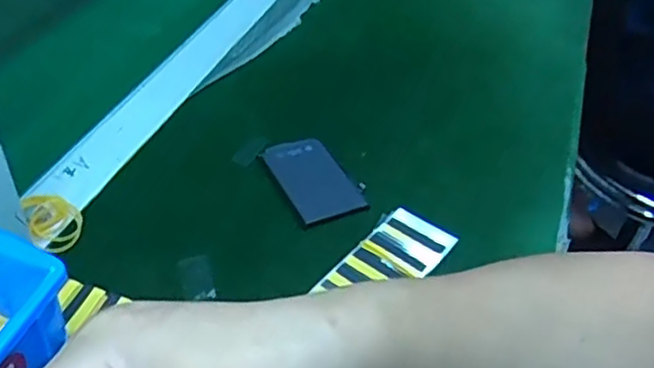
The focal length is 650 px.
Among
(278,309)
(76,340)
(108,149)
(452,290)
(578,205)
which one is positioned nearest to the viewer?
(76,340)

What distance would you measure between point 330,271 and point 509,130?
0.743 ft

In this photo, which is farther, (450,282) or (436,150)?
(436,150)

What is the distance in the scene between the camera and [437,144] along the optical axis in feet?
1.659

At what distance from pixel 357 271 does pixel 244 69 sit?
0.799 ft

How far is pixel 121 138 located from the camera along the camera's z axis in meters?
0.478

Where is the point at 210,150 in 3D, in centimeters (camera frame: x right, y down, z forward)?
(-8.5, -2.5, 47.5)

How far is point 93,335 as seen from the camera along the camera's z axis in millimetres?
201

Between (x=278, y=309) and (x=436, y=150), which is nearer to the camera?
(x=278, y=309)

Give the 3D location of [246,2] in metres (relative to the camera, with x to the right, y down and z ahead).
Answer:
(-0.080, -0.181, 0.647)

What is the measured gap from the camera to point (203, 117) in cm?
50.2

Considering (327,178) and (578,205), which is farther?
(578,205)

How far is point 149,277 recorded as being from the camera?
378mm

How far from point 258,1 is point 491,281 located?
455 mm

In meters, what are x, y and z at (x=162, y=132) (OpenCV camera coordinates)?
(-0.123, -0.038, 0.486)

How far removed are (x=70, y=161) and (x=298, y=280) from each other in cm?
18.8

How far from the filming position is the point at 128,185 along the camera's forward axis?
442 mm

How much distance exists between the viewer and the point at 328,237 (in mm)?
414

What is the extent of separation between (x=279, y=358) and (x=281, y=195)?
238mm

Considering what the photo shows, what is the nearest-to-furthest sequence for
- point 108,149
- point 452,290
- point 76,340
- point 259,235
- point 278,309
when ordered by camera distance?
point 76,340
point 278,309
point 452,290
point 259,235
point 108,149

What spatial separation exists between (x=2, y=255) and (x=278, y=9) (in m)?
0.397

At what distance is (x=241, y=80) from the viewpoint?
548 millimetres

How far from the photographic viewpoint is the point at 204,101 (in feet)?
1.701
